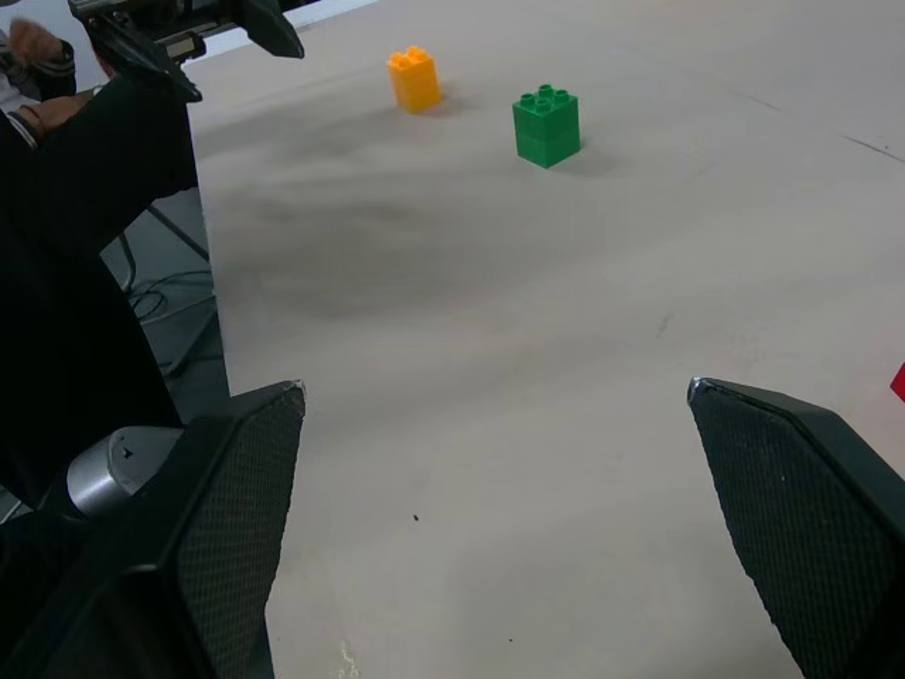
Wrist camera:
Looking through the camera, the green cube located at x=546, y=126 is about 347 mm away.
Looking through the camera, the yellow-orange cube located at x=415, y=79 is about 447 mm away.
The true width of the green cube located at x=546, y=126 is 40 mm.
